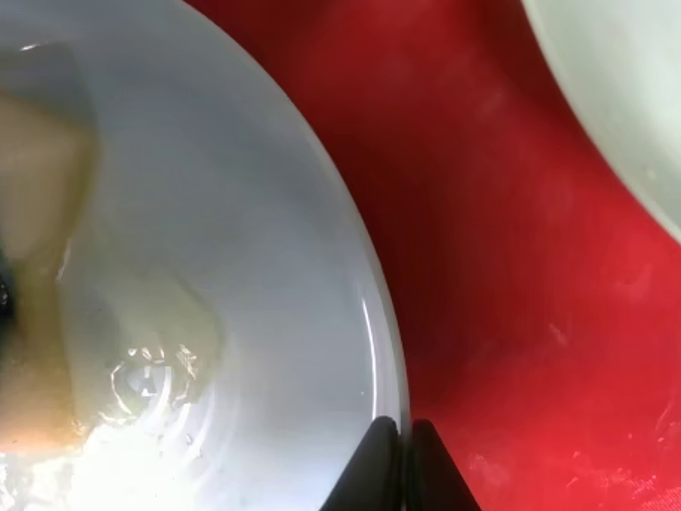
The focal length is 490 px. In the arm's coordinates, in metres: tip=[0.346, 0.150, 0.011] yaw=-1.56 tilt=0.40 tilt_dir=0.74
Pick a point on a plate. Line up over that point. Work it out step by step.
Plate: at (221, 200)
Spot straight below the gripper: (422, 404)
Offset right in the image: about -0.050 m
Offset up in the image: about 0.047 m
Image right, in the arm's axes = (cos(yaw), sin(yaw)) = (cos(-1.56), sin(-1.56)) = (0.011, -1.000)
Image up, in the arm's axes = (-sin(yaw), cos(yaw)) = (1.000, 0.011)
Move = offset right * image right + offset up * image up = -0.050 * (0.011, -1.000) + 0.047 * (1.000, 0.011) = (0.046, 0.051) m
Target = tip + move = (0.346, 0.150) + (0.046, 0.051) = (0.392, 0.201) m
Distance to move = sqrt(0.046^2 + 0.051^2) = 0.069 m
Already lined up (within 0.02 m)? 0.069 >= 0.02, so no
